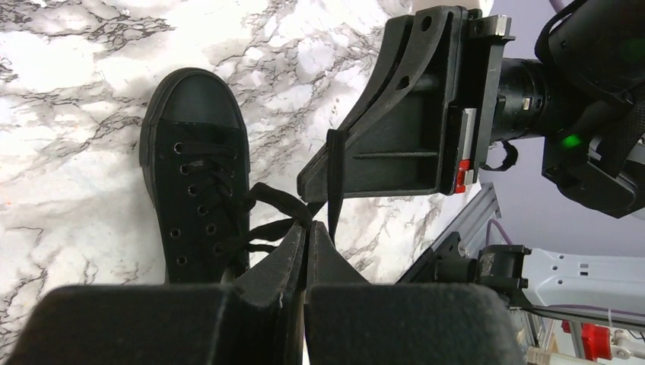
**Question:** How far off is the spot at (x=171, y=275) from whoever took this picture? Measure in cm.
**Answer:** That's 24.1 centimeters.

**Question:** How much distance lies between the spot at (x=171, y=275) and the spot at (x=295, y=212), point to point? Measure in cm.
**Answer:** Roughly 14.8 centimeters.

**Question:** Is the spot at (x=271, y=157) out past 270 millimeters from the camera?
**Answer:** Yes

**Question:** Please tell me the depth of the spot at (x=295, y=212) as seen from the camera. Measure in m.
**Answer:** Roughly 0.146 meters.

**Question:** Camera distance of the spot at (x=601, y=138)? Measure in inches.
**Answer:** It's roughly 8.5 inches from the lens.

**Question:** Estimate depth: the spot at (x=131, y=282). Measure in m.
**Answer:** Approximately 0.254 meters.

